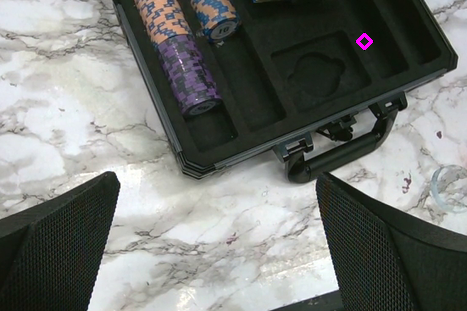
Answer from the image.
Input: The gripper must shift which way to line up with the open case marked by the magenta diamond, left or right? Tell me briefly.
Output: Right.
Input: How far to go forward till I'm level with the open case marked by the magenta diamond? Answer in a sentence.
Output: I'd say 247 millimetres.
